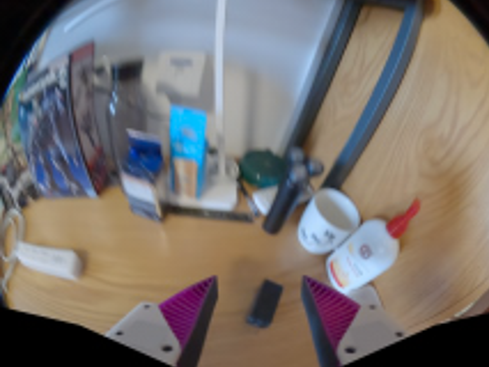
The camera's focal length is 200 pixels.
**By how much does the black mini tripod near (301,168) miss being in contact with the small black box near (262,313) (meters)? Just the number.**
0.105

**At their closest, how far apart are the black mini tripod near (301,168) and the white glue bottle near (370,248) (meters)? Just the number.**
0.092

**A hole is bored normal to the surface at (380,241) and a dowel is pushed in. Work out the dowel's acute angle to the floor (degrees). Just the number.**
9

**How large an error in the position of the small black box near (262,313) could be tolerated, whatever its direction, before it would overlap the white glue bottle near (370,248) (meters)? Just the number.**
0.110

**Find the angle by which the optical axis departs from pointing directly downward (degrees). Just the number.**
48

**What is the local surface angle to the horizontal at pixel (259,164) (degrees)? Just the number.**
2

